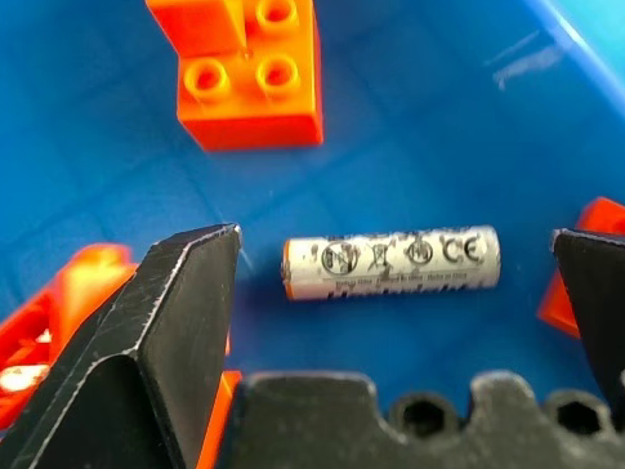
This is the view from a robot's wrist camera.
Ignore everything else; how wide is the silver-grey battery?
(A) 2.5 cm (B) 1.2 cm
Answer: (B) 1.2 cm
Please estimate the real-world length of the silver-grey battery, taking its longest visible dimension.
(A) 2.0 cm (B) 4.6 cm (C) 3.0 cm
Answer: (B) 4.6 cm
